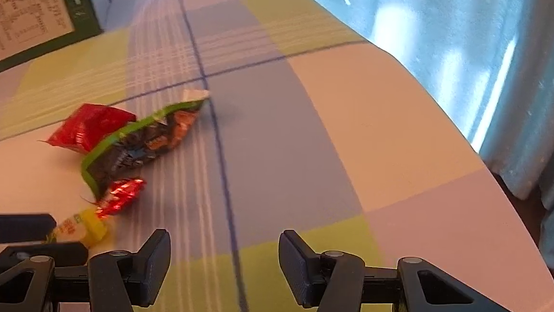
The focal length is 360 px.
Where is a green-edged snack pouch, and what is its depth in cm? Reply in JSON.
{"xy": [141, 142], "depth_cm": 23.8}
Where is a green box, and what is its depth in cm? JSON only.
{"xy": [50, 3], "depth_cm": 40.2}
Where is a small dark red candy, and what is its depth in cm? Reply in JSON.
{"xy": [122, 191], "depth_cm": 20.0}
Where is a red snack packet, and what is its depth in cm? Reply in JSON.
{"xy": [90, 122], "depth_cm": 25.7}
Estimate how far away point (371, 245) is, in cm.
18.0
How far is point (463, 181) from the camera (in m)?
0.19
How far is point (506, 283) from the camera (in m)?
0.14
